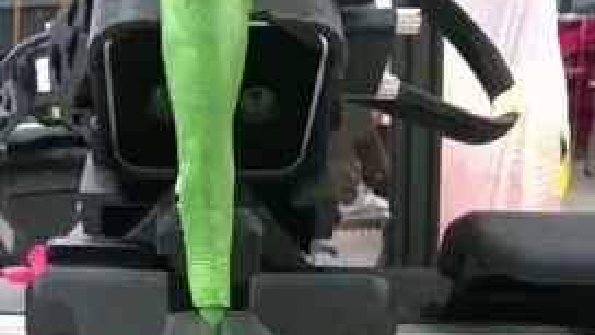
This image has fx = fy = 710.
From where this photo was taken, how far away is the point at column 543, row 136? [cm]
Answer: 377.6 cm
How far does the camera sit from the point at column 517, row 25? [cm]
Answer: 384.4 cm
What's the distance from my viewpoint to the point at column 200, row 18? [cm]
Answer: 10.6 cm
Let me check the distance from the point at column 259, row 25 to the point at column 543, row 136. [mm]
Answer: 3821 mm
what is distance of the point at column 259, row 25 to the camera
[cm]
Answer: 13.7 cm
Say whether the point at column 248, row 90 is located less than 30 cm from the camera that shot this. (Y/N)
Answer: Y
